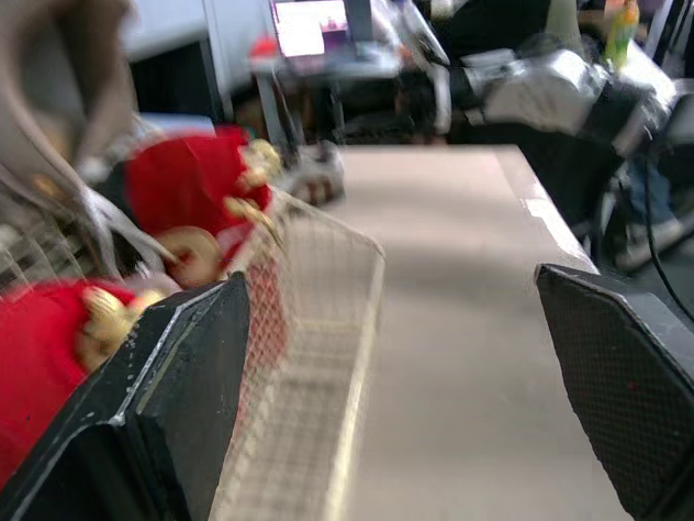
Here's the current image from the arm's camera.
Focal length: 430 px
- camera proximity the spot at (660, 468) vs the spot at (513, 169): the spot at (660, 468)
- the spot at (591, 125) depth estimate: 15 inches
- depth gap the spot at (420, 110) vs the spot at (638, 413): 13 inches
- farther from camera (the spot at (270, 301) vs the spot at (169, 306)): the spot at (270, 301)
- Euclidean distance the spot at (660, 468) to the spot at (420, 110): 14 inches
